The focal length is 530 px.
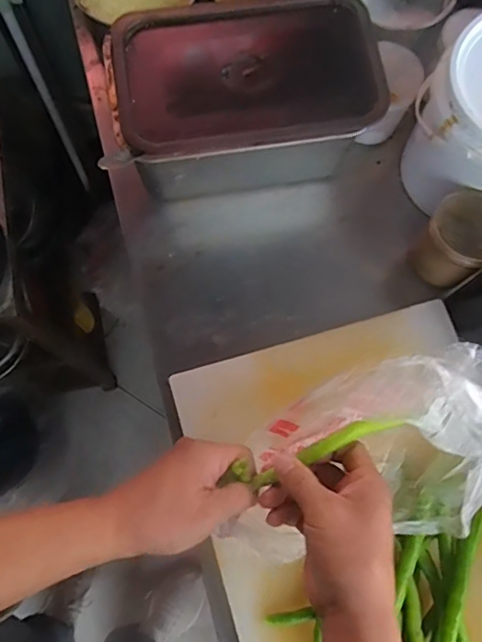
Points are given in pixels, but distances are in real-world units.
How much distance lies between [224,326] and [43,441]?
62.6 centimetres

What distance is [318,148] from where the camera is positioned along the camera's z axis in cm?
59.6

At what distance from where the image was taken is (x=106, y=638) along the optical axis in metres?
1.120

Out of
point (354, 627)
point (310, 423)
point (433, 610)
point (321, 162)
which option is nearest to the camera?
point (354, 627)

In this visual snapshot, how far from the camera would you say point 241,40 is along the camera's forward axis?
0.555 m

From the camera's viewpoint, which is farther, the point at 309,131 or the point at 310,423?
the point at 309,131

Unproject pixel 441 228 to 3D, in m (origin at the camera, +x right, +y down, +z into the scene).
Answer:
(0.210, -0.097, 0.554)

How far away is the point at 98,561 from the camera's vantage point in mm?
359

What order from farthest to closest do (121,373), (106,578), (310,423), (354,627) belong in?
(121,373) > (106,578) > (310,423) > (354,627)

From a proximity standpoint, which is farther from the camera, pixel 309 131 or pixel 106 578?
pixel 106 578

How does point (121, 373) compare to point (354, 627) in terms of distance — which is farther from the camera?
point (121, 373)

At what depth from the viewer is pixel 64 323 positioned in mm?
1064

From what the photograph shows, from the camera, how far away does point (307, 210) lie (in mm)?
630

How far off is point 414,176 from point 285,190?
166mm

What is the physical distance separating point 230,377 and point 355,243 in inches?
8.82

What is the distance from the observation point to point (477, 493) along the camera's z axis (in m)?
0.419

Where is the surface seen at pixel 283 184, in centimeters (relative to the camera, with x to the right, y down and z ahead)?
(5.1, -16.4, 63.2)

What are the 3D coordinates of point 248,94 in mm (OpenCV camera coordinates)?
(8, -235, 547)

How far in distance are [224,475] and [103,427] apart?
99.6cm

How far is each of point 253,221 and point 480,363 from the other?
29.7 centimetres

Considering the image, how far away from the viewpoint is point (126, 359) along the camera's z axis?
135.3cm

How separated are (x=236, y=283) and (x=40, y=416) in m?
0.651

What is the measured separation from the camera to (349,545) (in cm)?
36.2
